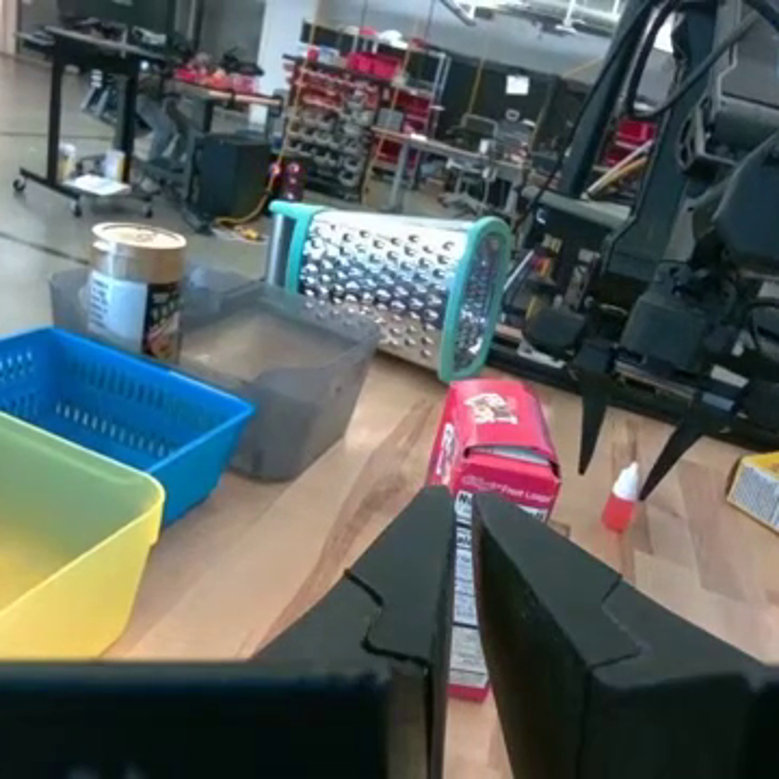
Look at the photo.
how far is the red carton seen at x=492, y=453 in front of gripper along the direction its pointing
15.8 cm.
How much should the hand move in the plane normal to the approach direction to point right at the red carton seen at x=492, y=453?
Right 2.6 cm and down 6.1 cm.
